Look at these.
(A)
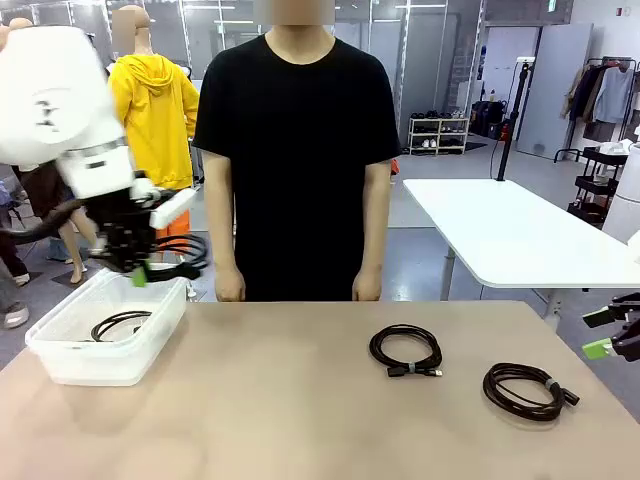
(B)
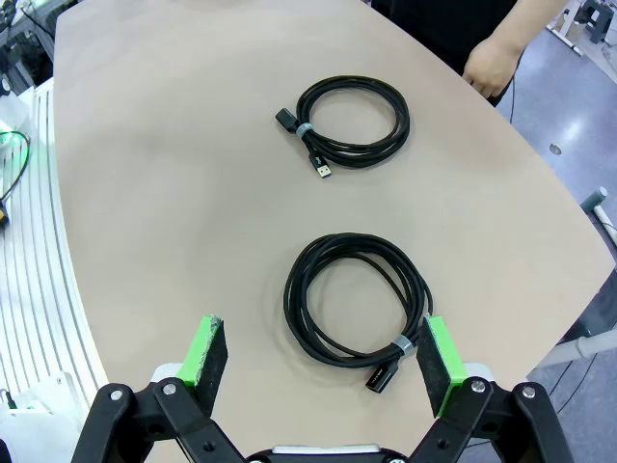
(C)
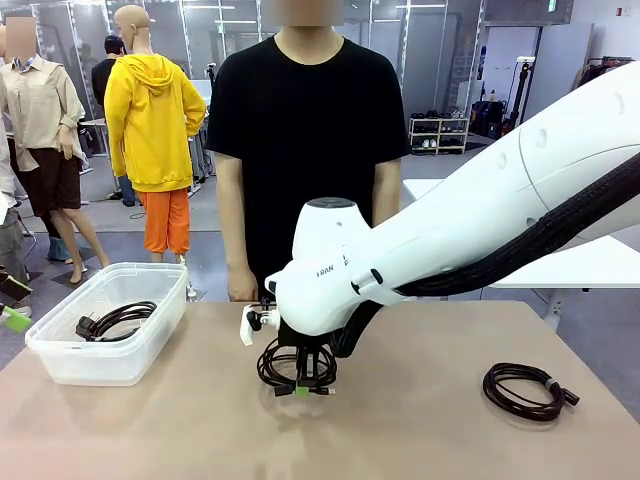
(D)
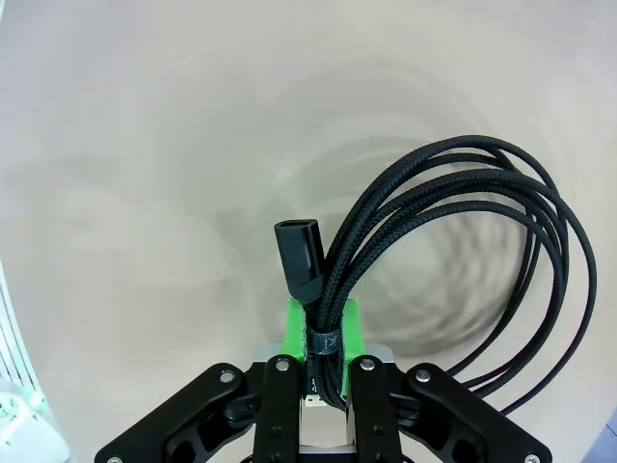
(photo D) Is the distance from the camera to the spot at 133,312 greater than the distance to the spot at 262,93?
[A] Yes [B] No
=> [A]
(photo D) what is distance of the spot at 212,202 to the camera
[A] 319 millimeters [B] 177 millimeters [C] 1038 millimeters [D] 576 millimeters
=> [B]
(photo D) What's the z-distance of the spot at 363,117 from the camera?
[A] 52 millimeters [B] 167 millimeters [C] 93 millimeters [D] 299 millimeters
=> [B]
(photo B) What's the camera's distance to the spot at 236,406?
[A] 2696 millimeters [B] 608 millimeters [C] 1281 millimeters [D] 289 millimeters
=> [D]
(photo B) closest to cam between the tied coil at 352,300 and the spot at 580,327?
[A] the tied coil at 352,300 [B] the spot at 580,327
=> [A]
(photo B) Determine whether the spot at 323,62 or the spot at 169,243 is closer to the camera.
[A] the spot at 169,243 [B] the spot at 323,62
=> [A]
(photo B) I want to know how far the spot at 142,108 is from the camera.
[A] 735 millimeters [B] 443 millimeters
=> [B]
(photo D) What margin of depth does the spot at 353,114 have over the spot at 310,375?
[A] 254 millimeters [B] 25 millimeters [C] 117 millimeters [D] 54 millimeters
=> [B]
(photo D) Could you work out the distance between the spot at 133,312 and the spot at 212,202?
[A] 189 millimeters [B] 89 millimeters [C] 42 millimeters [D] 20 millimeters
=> [B]
